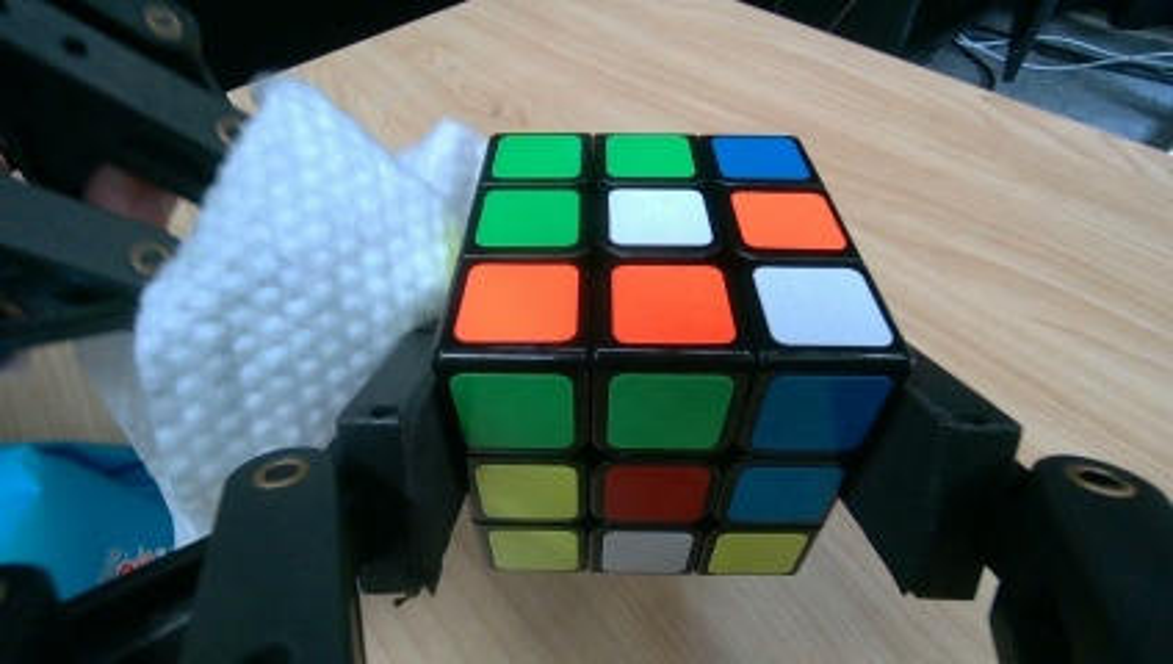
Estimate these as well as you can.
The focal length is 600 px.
Tell me how far into the scene the white wipe at (302, 278) sits, measured from the camera. Write numbers in words. -> Nine centimetres.
Wider than 2.5 centimetres? I mean the puzzle cube at (673, 352). -> Yes.
camera to the puzzle cube at (673, 352) distance pls
Write numbers in words. -> Six centimetres.
